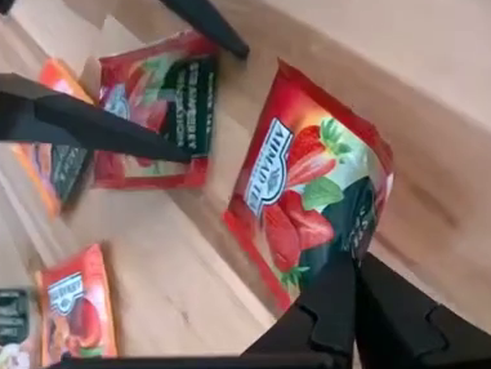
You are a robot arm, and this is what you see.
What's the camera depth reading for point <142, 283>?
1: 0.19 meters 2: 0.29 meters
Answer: 1: 0.19 meters
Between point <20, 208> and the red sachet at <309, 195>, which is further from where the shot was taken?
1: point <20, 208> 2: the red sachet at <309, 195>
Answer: 1: point <20, 208>
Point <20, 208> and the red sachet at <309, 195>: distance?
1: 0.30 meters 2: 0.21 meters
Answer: 2: 0.21 meters
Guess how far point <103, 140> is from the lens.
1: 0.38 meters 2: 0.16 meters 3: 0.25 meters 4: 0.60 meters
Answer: 2: 0.16 meters
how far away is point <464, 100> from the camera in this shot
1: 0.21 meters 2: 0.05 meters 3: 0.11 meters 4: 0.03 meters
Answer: 3: 0.11 meters
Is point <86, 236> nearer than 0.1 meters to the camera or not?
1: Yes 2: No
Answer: 2: No
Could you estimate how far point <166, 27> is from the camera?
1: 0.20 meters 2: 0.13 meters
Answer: 1: 0.20 meters
